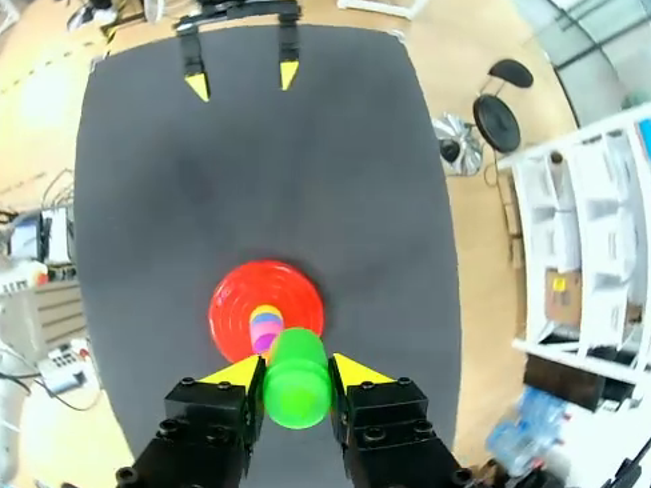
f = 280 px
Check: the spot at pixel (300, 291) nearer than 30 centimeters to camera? no
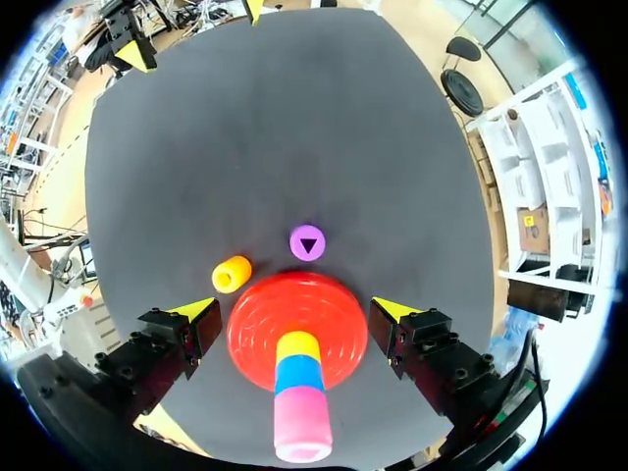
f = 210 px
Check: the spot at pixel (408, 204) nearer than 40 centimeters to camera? yes
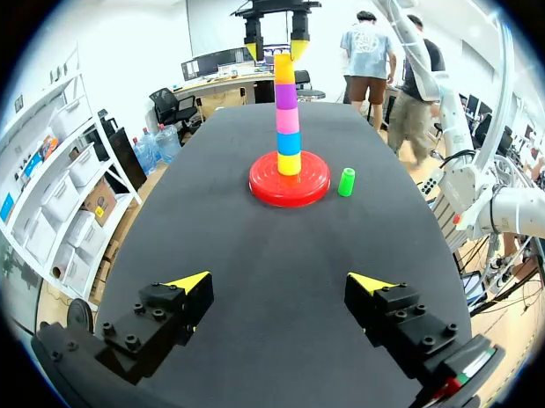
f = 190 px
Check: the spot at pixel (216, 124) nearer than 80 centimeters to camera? yes
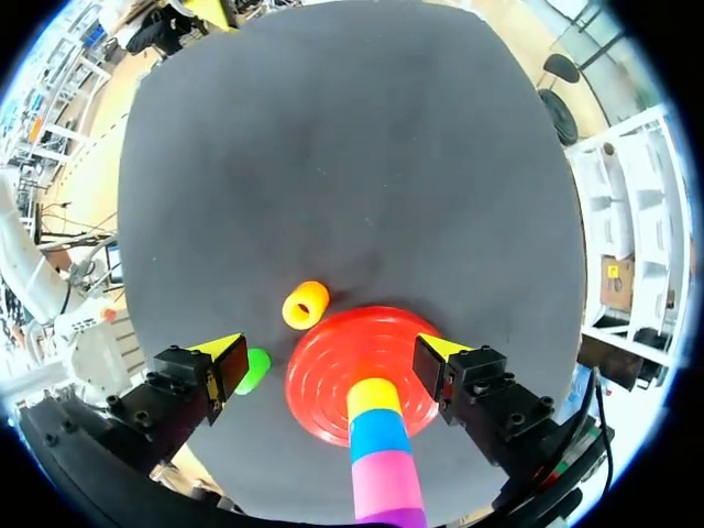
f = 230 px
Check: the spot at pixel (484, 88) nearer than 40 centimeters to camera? yes
